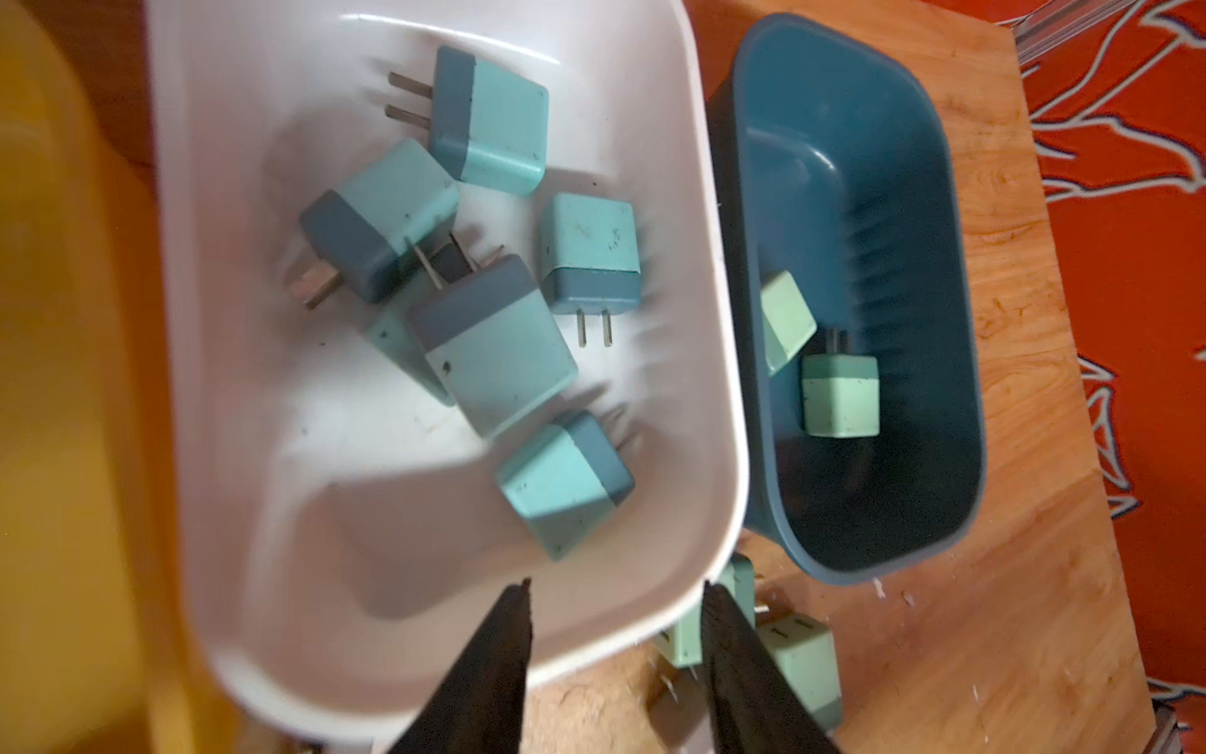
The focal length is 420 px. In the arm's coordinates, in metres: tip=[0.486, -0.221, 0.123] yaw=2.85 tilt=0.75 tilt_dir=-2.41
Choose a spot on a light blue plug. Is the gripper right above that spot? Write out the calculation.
Light blue plug: at (567, 480)
Where the gripper would land: (511, 522)
Gap right in the picture ≈ 0.016 m
Gap up in the picture ≈ 0.018 m
Picture right, in the arm's axes = (cos(yaw), sin(yaw)) = (cos(2.85), sin(2.85)) = (-0.958, 0.287)
Picture up, in the arm's axes = (-sin(yaw), cos(yaw)) = (-0.287, -0.958)
Move = gap right * picture right + gap up * picture up = 0.016 * (-0.958, 0.287) + 0.018 * (-0.287, -0.958) = (-0.020, -0.013) m
Target = tip + move = (0.486, -0.221) + (-0.020, -0.013) = (0.466, -0.234) m
Length of the move = sqrt((-0.020)^2 + (-0.013)^2) = 0.024 m
Lined up (within 0.02 m)? 0.024 >= 0.02, so no
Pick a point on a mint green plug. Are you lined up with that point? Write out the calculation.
Mint green plug: at (789, 323)
Where the gripper would land: (511, 522)
Gap right in the picture ≈ 0.142 m
Gap up in the picture ≈ 0.092 m
Picture right, in the arm's axes = (cos(yaw), sin(yaw)) = (cos(2.85), sin(2.85)) = (-0.958, 0.287)
Picture up, in the arm's axes = (-sin(yaw), cos(yaw)) = (-0.287, -0.958)
Move = gap right * picture right + gap up * picture up = 0.142 * (-0.958, 0.287) + 0.092 * (-0.287, -0.958) = (-0.162, -0.047) m
Target = tip + move = (0.486, -0.221) + (-0.162, -0.047) = (0.324, -0.268) m
Length of the move = sqrt((-0.162)^2 + (-0.047)^2) = 0.169 m
Lined up (within 0.02 m)? 0.169 >= 0.02, so no
